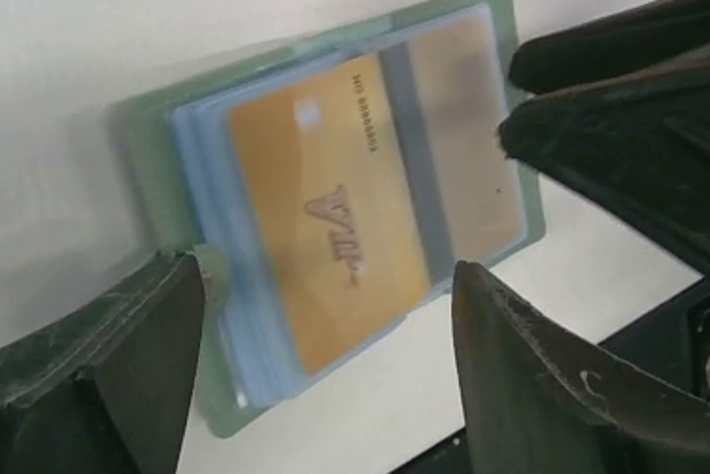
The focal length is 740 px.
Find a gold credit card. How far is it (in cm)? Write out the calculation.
Position in the image: (320, 153)
Edge pixels: (300, 81), (370, 334)
Size in the image = √((370 - 300)² + (334 - 81)²) = 263 px
Physical size ≈ 8.5 cm
Distance = focal length × physical size / size in the image = 740 × 8.5 / 263 = 23.9 cm
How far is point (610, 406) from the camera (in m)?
0.07
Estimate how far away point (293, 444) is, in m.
0.25
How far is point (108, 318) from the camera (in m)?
0.10
